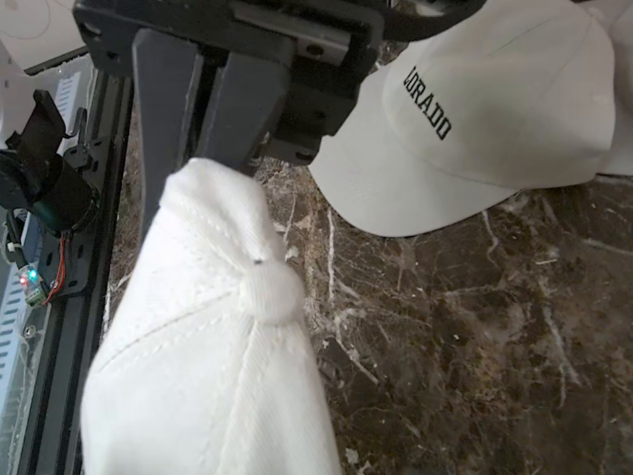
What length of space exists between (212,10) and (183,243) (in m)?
0.072

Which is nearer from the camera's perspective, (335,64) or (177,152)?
(177,152)

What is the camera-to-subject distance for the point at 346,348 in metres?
0.343

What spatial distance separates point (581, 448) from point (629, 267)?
118mm

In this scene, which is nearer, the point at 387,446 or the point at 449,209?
the point at 387,446

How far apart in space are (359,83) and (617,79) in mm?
303

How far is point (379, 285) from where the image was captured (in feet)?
1.192

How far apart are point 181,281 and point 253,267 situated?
1.8cm

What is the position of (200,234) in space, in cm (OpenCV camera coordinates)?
(-3.0, -0.1, 10.8)

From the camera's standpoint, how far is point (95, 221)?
1.448ft

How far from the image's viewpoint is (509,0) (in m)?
0.372

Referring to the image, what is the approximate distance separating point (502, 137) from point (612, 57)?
0.076m

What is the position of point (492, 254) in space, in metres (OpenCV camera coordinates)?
(0.124, 0.012, 0.360)

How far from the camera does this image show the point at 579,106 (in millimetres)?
312

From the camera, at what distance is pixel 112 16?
12.6cm

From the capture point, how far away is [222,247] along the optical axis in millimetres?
107

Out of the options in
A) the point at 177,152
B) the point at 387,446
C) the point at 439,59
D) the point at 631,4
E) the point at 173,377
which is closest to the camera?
the point at 173,377

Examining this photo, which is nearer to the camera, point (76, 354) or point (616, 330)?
point (616, 330)

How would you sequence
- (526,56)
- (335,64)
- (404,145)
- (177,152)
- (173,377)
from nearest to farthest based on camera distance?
(173,377) < (177,152) < (335,64) < (526,56) < (404,145)

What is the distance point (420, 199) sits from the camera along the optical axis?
383mm

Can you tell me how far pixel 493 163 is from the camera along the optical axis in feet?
1.161

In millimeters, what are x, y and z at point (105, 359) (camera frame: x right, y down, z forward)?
(-50, 27, 97)

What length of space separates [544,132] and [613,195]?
8.6 centimetres
